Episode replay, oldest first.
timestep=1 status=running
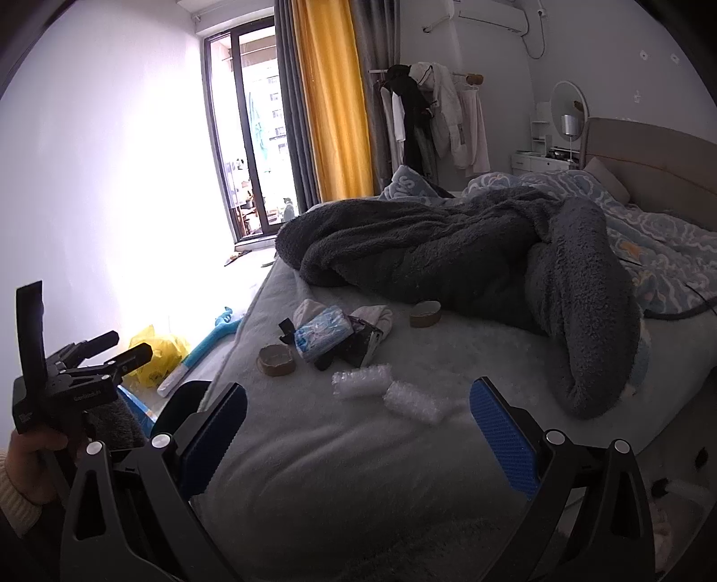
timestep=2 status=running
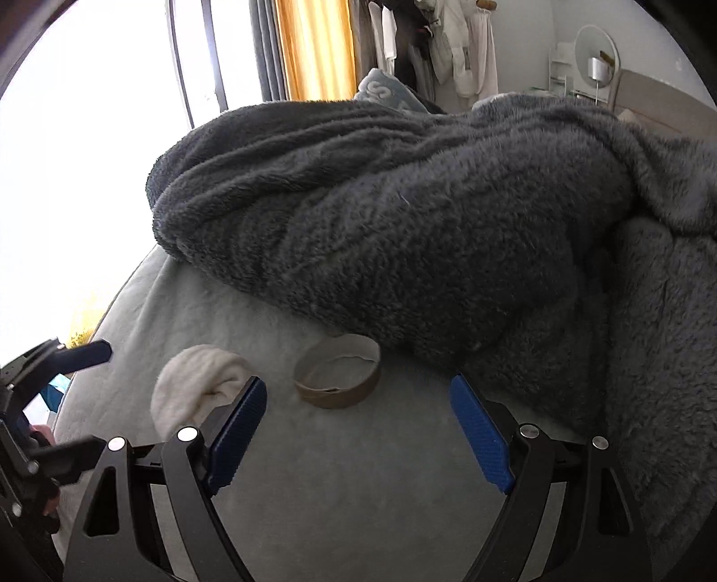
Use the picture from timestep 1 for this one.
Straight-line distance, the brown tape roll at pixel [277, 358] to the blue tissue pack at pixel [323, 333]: 2.9 in.
